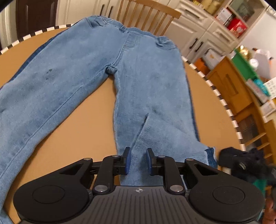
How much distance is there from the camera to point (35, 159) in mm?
128

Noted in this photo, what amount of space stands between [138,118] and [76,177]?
0.498 feet

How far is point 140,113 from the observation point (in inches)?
8.49

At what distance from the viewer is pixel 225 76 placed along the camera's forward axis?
77.4 centimetres

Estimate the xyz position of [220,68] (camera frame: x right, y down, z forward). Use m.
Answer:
(0.643, -0.399, 0.816)

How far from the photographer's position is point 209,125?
0.299 meters

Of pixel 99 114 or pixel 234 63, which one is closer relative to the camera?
pixel 99 114

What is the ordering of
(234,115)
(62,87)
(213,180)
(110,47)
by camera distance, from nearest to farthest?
(213,180)
(62,87)
(110,47)
(234,115)

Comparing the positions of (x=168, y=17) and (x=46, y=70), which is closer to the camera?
(x=46, y=70)

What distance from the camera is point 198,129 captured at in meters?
0.271

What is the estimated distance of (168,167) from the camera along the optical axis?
0.089 meters

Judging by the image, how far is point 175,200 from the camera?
52 mm

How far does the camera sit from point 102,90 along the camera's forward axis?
22.5cm

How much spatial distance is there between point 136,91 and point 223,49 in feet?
4.805

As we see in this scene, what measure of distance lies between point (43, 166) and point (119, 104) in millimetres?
155

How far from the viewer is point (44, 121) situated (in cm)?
15.1

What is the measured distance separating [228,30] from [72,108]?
154.0cm

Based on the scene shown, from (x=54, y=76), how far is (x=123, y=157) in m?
0.201

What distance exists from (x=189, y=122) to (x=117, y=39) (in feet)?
0.979

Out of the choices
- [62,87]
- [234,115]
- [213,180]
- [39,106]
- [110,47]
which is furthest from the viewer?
[234,115]

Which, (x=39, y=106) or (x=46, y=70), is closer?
(x=39, y=106)

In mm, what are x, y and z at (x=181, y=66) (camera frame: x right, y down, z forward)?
(123, -152, 334)

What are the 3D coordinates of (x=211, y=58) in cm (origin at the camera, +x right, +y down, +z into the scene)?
(66.5, -55.6, 95.8)
